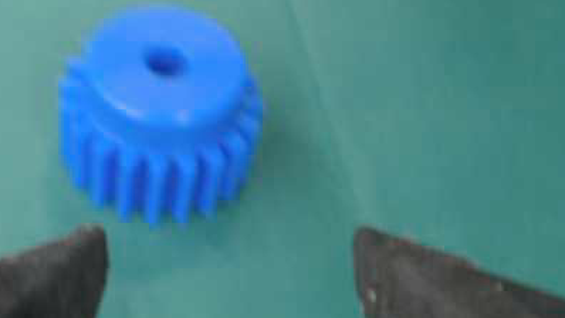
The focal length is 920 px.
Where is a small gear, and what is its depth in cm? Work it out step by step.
Location: (159, 94)
Opposite edges: (161, 7), (161, 217)
Size in pixels = 217 - 7 = 210 px
Physical size ≈ 6.7 cm
Depth = focal length × physical size / size in pixels = 920 × 6.7 / 210 = 29.4 cm
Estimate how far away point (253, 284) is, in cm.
29.0
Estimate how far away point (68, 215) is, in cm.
29.6
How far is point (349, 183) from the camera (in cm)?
32.0
